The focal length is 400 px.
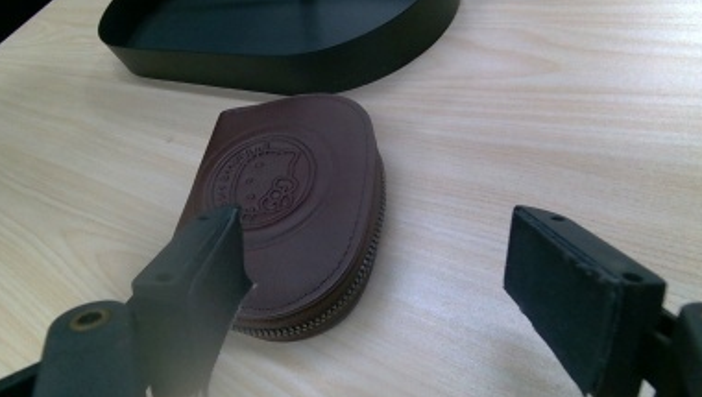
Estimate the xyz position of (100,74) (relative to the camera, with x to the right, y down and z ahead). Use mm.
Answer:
(-214, -106, 337)

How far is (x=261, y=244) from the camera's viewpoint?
151 mm

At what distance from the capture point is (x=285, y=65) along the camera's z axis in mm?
218

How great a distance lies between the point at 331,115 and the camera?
0.589 feet

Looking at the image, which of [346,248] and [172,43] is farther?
[172,43]

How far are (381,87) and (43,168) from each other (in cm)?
24.8

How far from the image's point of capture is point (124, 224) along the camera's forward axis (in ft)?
0.720

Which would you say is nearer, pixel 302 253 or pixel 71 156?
pixel 302 253

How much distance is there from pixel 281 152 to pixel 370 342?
86 millimetres

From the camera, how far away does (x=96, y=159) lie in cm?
26.5

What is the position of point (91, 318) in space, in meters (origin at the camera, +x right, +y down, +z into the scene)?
(-0.042, 0.020, 0.063)

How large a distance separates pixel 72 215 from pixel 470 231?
231 mm

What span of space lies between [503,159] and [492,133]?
0.015 meters

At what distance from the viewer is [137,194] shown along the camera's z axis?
0.230 metres

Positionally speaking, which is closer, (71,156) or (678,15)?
(678,15)

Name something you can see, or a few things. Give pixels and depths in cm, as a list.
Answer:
- tray (300,71): 21.8 cm
- pouch (290,205): 15.8 cm

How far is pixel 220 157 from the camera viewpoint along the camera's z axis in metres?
0.182

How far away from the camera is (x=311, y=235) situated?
14.8 centimetres
